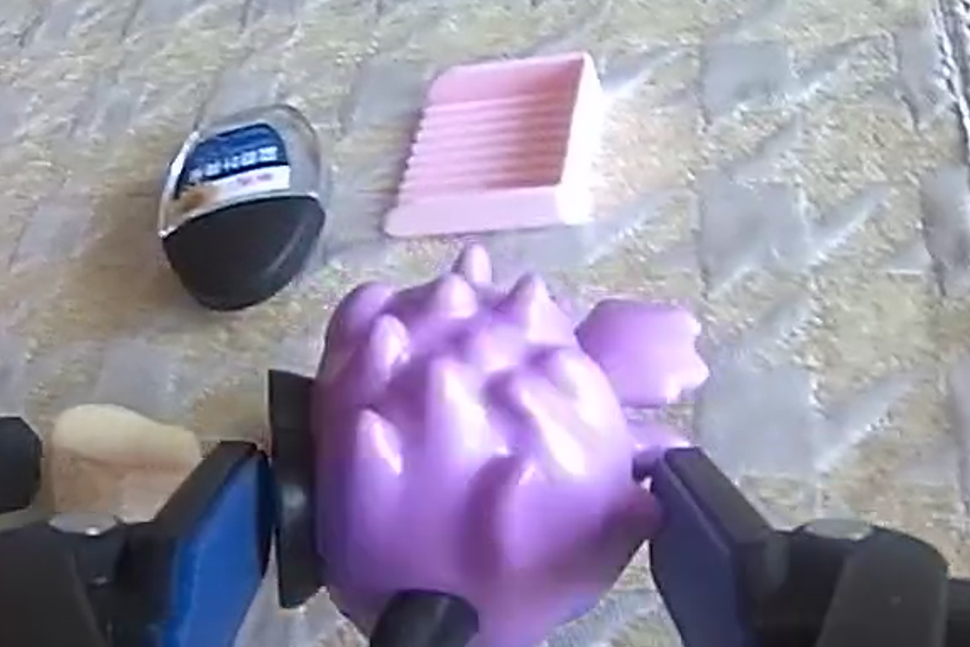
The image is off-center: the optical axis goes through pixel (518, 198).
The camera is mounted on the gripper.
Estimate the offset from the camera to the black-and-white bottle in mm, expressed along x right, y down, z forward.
(-47, 4, 262)

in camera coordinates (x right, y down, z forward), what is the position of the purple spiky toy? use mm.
(1, 29, 127)

